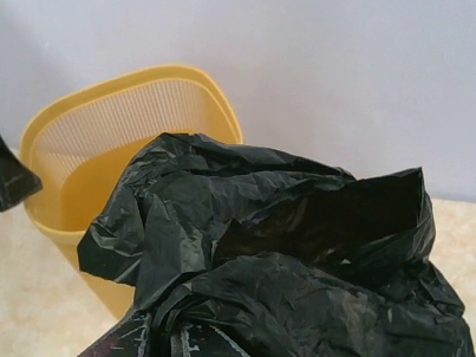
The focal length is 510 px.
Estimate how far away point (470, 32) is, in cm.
60.3
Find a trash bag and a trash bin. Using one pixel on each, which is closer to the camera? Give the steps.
Trash bag: at (269, 247), depth ~ 13.9 cm
Trash bin: at (91, 129), depth ~ 69.4 cm
Compare the depths: 13.9 < 69.4
Answer: trash bag
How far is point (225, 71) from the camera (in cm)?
76.9
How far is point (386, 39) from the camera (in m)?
0.65
